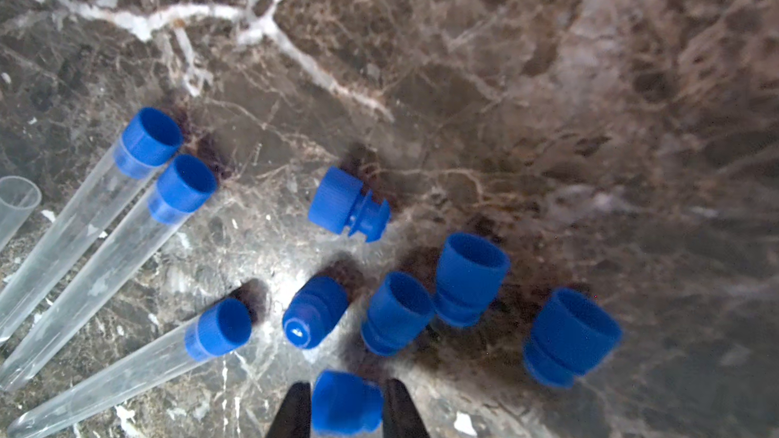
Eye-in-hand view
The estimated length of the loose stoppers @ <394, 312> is twenty-three millimetres.
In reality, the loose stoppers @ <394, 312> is fifteen millimetres wide.
